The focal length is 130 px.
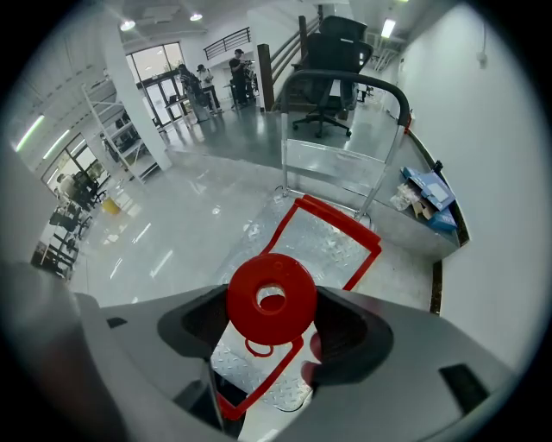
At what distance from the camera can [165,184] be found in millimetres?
1492

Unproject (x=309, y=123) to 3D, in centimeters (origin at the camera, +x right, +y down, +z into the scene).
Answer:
(42.9, -128.5, 142.5)

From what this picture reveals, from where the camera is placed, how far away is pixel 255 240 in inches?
26.68

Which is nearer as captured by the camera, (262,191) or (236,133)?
(262,191)

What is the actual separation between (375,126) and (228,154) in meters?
2.209

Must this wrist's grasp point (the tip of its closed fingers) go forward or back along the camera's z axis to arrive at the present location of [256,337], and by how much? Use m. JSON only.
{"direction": "back", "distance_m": 0.035}

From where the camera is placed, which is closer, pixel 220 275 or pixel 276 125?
pixel 220 275

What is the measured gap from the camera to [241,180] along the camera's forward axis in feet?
3.853

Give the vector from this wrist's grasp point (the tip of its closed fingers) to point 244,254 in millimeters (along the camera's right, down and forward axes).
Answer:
(-151, 103, 530)

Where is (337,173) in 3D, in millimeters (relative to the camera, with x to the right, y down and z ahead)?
(297, -237, 574)

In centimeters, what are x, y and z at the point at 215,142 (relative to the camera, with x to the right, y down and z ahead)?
(-73.7, -98.5, 135.2)

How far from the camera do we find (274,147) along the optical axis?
3.504 feet

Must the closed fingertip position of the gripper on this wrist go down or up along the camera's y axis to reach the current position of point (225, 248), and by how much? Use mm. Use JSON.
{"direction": "down", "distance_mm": 120}

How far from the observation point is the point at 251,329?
7.3 centimetres

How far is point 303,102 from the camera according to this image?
187.3cm

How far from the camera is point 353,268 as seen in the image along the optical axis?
1.796ft

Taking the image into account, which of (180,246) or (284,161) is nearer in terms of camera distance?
(284,161)

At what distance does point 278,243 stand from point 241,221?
44.0 cm

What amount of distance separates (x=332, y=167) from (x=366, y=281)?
687mm

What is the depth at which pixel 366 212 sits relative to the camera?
0.731 m

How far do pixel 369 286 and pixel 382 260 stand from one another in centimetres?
21.3

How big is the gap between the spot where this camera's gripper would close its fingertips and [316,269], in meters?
0.520

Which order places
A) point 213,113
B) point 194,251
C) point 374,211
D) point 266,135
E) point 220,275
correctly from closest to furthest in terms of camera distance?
point 220,275 < point 374,211 < point 194,251 < point 266,135 < point 213,113

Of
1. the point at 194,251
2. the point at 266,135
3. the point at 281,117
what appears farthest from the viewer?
the point at 266,135

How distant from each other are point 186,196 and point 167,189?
0.496 metres

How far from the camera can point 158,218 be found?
1.110m

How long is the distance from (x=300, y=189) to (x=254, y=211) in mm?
390
